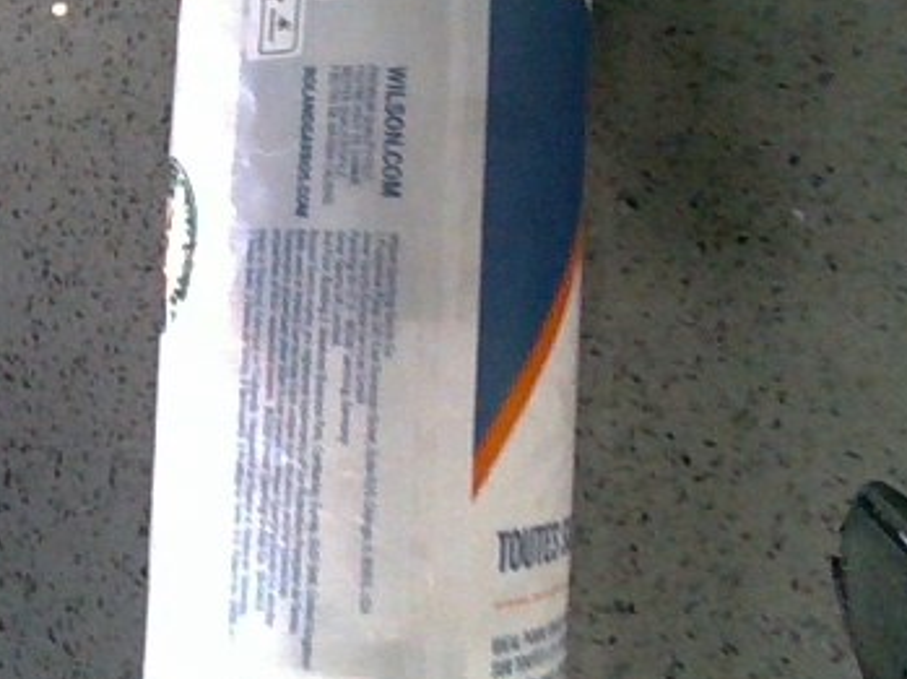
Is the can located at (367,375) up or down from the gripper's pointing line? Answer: Down.
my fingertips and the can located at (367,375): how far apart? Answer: 5.3 cm.
